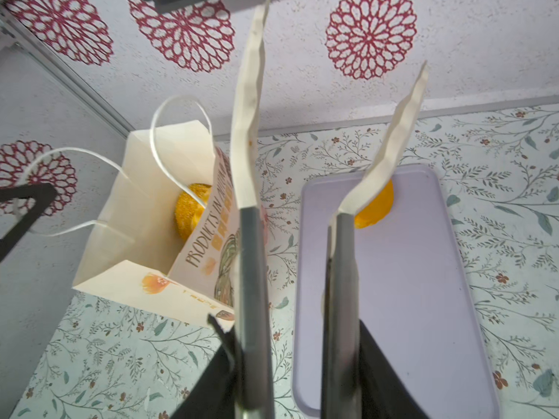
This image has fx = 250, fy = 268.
am i left of the lilac tray at (417, 309) yes
Robot, how far forward along the gripper's pointing direction is the lilac tray at (417, 309) from your fingertips? Measure in centimetres. Something like 20.0 cm.
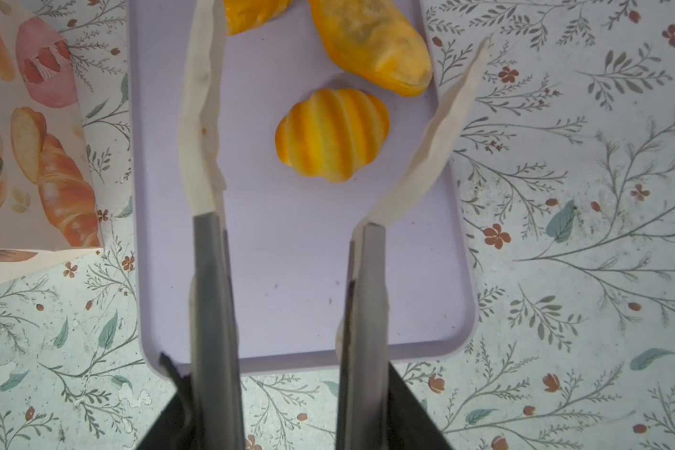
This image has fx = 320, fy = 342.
am i left of the ribbed orange-yellow roll at (332, 132) yes
Robot, how far forward along the gripper's pointing direction is the ribbed orange-yellow roll at (332, 132) from your fingertips? Measure in centimetres. Something like 16.1 cm.
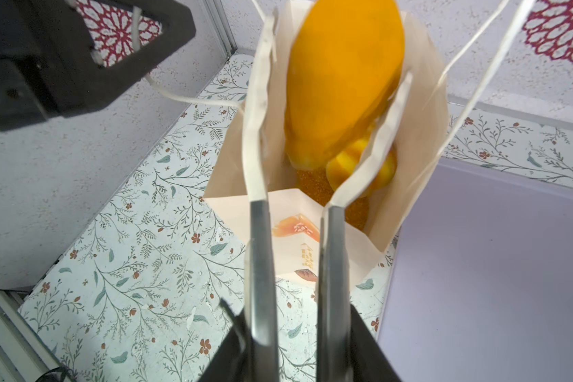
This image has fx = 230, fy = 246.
am i left of the lilac tray at (505, 314) yes
Robot, how far forward along the gripper's pointing direction is the lilac tray at (505, 314) from your fingertips? Measure in centimetres. Something like 13.4 cm.
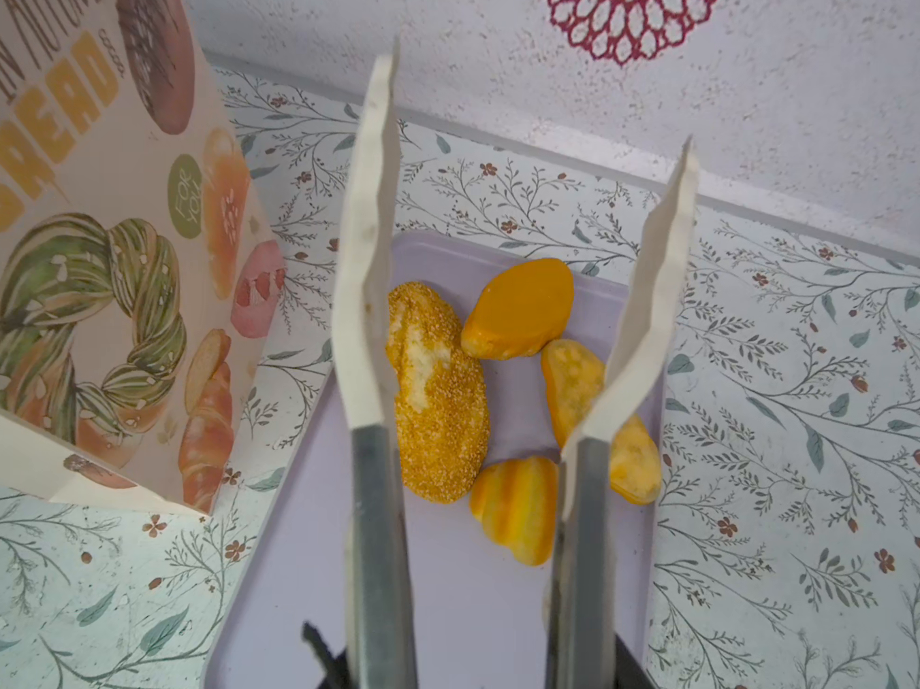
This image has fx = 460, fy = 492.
Robot, how far forward along the gripper's pointing direction is the lilac tray at (481, 632) from your fingertips? Measure in centimetres. Something like 14.5 cm.
